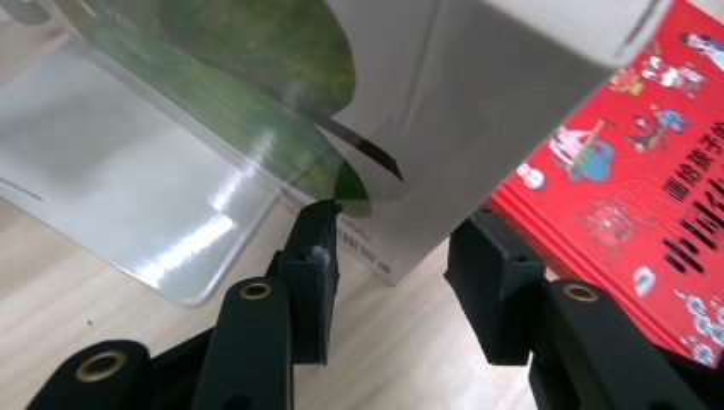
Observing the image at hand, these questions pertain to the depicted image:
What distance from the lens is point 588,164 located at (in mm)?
163

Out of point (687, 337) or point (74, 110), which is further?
point (74, 110)

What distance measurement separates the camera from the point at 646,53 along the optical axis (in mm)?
188

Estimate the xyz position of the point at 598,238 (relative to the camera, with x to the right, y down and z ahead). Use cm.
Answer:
(9.7, 1.4, 15.1)

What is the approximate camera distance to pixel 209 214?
0.155 metres

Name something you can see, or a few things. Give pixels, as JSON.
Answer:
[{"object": "glossy clear sheet", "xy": [128, 197]}]

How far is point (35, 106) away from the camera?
167mm

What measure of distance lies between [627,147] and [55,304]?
9.71 inches

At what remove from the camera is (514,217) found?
0.153 metres

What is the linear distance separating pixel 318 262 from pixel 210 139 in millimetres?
108

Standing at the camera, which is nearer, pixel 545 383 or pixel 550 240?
pixel 545 383

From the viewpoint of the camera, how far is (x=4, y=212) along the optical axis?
0.150 m

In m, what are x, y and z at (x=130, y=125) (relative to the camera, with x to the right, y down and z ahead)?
(-0.105, -0.036, 0.167)

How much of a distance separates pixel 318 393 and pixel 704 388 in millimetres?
110

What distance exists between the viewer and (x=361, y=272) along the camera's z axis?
0.493ft

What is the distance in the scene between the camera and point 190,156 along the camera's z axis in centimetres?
16.3

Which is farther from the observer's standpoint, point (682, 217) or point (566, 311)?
point (682, 217)

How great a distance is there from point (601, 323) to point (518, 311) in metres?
0.016
